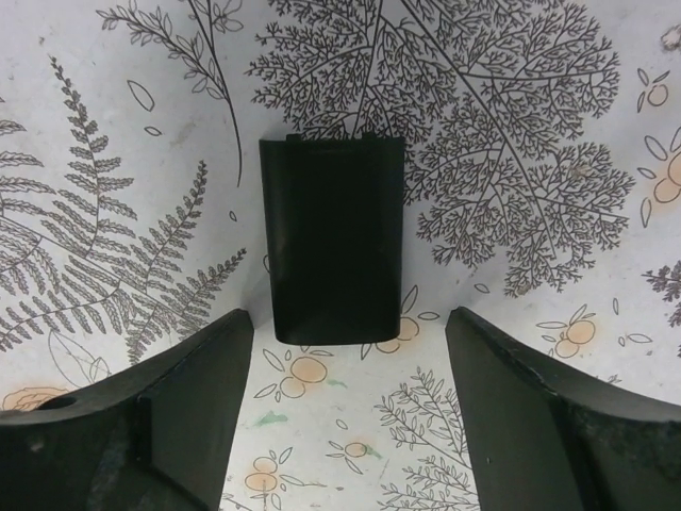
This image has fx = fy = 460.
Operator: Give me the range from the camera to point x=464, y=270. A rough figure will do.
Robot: 0.14 meters
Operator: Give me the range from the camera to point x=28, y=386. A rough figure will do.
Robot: 0.16 meters
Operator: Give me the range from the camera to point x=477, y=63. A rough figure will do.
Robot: 0.12 meters
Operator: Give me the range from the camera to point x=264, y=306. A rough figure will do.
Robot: 0.15 meters
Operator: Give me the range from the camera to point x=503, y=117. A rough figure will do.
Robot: 0.12 meters
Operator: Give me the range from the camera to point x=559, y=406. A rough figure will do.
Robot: 0.07 meters
